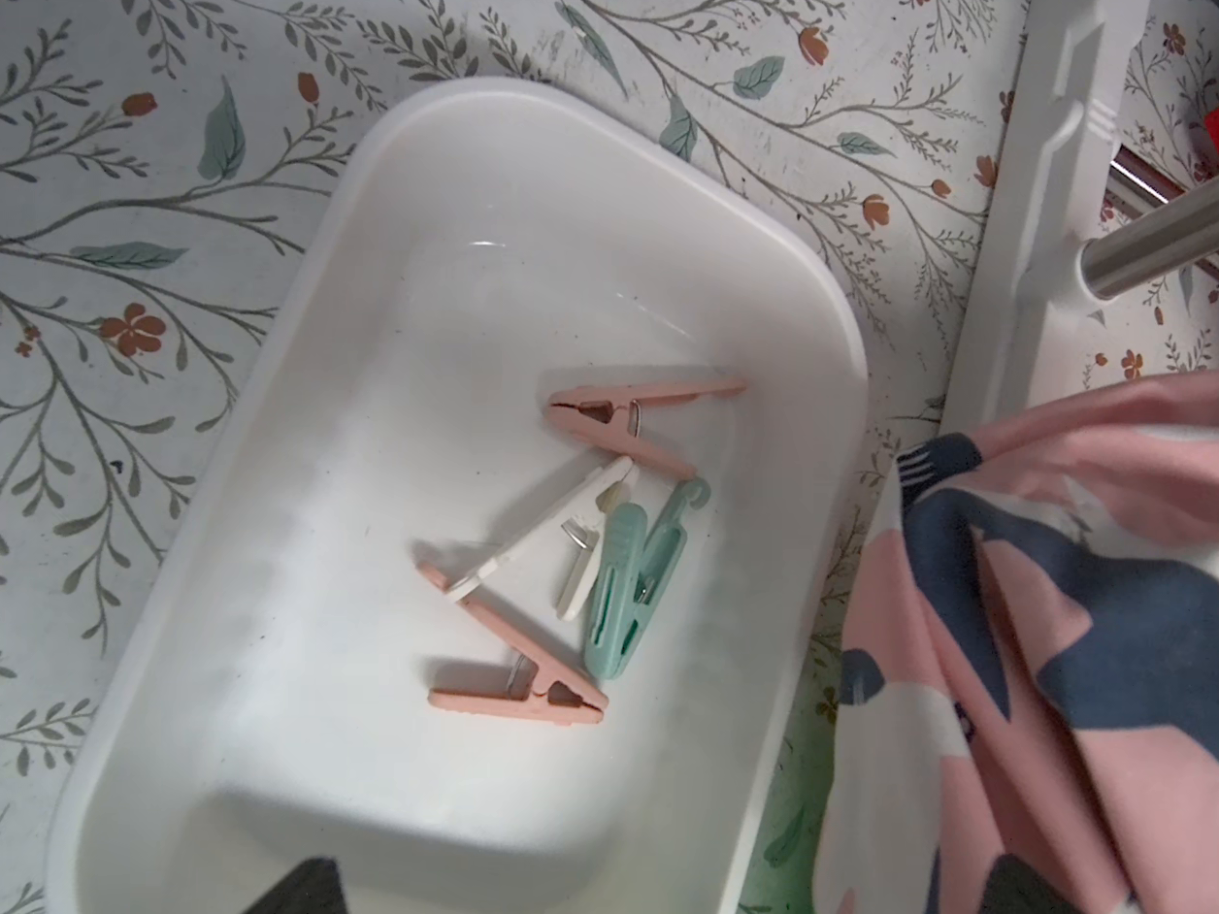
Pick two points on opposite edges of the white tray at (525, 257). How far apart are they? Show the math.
True size ≈ 16.0 cm
Opposite edges: (197, 498), (777, 749)
Size in the image = sqrt((777 - 197)^2 + (749 - 498)^2) = 632 px
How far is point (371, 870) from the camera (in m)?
0.208
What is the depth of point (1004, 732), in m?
0.137
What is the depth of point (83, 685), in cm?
19.0
